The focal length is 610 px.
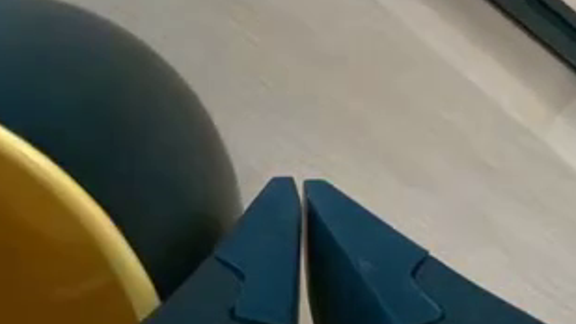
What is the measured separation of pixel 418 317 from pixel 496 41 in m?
0.298

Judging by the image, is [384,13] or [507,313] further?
[384,13]

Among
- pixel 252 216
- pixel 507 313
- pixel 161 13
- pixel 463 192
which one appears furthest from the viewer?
pixel 463 192

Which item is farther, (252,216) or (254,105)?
(254,105)

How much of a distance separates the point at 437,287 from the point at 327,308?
2.7 centimetres

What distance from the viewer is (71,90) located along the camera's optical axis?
0.315ft

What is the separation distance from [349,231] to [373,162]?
0.099m

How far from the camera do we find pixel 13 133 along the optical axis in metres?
0.082

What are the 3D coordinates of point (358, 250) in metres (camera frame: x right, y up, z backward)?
(0.009, -0.011, -0.080)

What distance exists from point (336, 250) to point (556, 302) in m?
0.140

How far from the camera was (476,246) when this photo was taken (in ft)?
0.627

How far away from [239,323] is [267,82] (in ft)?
0.393

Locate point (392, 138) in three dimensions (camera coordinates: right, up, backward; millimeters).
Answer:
(31, 7, -181)

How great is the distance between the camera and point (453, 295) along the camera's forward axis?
68mm

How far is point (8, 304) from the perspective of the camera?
0.091 metres

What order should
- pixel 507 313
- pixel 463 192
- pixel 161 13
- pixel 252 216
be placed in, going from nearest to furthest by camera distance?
pixel 507 313, pixel 252 216, pixel 161 13, pixel 463 192

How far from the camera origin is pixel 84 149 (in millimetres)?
89

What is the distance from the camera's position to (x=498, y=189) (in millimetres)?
188

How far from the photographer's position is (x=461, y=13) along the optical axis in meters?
0.327

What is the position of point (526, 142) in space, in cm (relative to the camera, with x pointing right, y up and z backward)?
(7.2, 0.6, -18.6)

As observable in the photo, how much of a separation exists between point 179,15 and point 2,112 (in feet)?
0.300

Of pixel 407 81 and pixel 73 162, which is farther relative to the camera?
pixel 407 81

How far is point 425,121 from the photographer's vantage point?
181 mm
